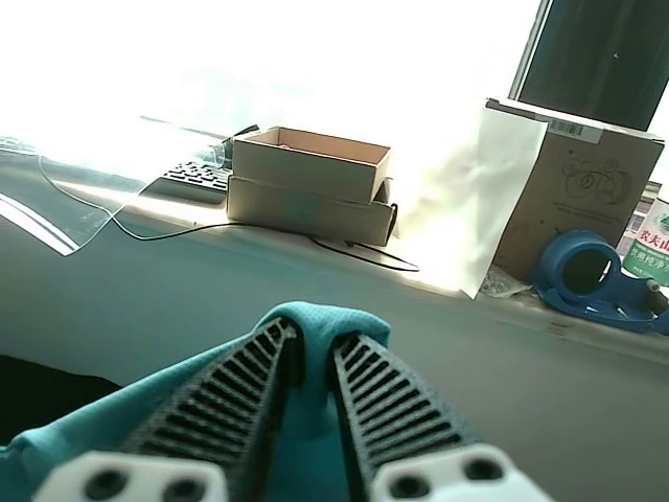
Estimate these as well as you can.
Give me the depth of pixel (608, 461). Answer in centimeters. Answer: Somewhere near 58.2 cm.
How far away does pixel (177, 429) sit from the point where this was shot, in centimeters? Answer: 8.8 cm from the camera.
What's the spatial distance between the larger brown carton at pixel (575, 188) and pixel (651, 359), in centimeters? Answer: 21.3 cm or so.
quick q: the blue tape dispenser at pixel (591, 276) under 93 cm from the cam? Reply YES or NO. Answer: YES.
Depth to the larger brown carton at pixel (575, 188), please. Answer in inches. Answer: Estimated at 23.0 in.
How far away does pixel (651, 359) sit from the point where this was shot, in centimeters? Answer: I'd estimate 53.8 cm.
